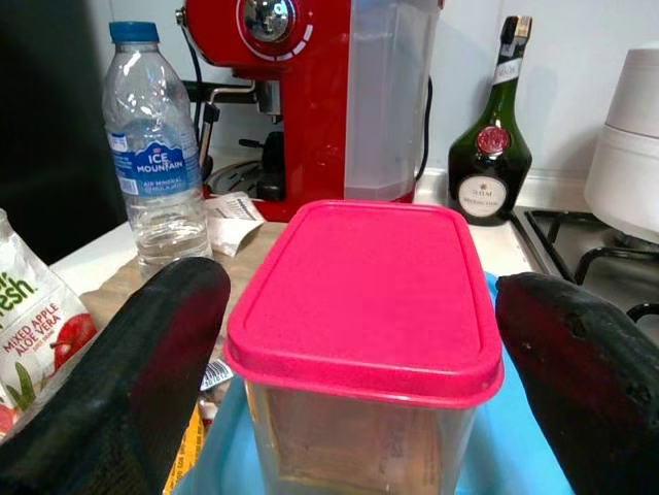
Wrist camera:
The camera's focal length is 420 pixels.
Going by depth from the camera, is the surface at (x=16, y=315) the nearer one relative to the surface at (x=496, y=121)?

Yes

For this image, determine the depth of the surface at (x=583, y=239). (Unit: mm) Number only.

451

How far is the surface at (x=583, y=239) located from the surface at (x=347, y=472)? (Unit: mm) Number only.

430

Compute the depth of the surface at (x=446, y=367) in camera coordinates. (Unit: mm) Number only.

91

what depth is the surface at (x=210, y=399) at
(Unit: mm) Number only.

211

